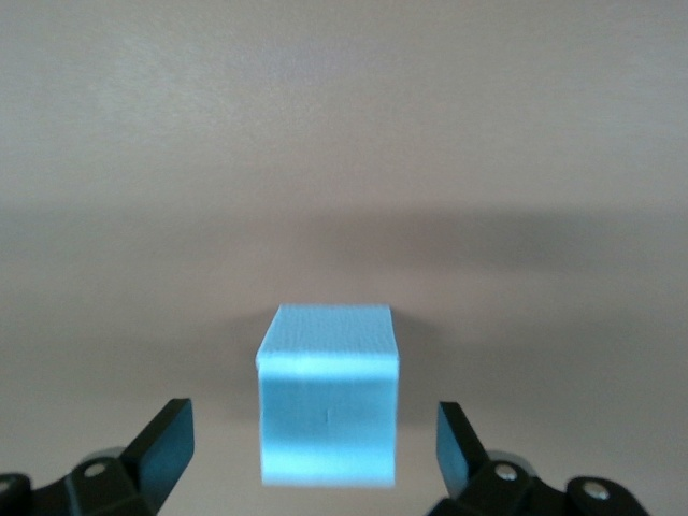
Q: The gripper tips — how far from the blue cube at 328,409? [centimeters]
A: 0.4 centimeters.
